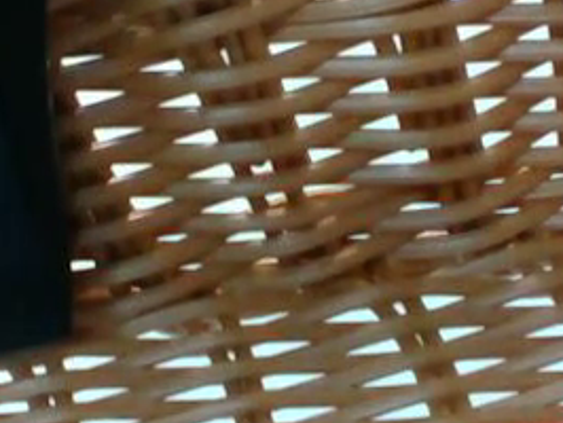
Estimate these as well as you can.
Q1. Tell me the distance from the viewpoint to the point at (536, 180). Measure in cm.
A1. 19.2 centimeters

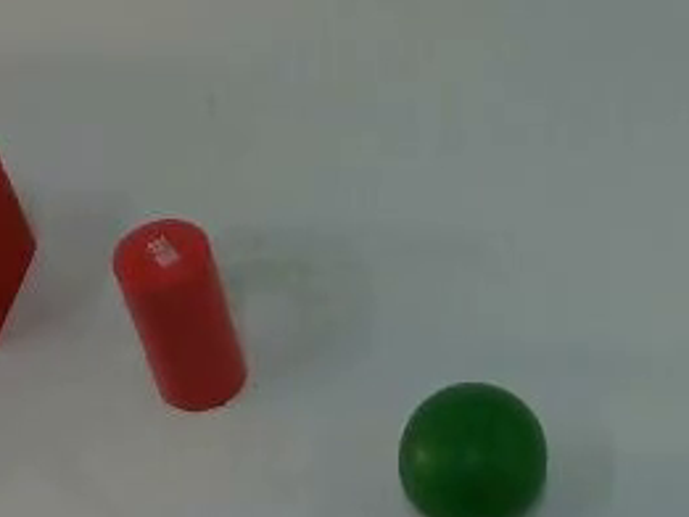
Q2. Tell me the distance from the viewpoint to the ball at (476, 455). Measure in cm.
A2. 45.0 centimeters

